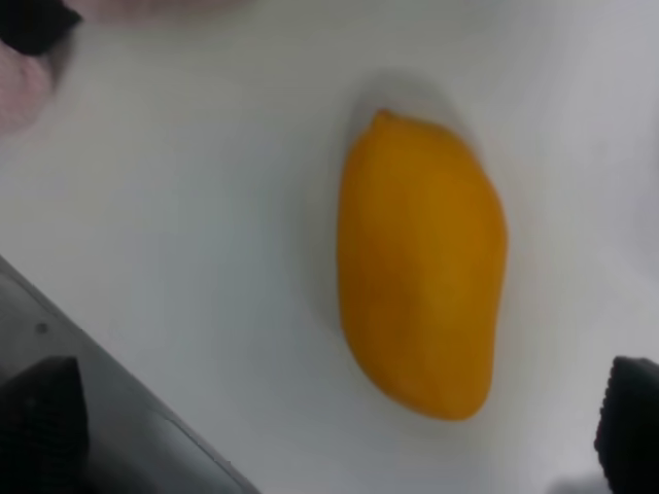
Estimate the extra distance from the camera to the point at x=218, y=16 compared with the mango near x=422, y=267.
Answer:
I'd say 1.8 in.
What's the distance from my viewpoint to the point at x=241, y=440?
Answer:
11.9 in.
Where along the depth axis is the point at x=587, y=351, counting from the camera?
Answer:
Approximately 10.7 in.
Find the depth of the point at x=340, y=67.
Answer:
Looks like 10.7 in.
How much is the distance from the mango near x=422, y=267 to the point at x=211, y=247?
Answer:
Looks like 4.3 in.
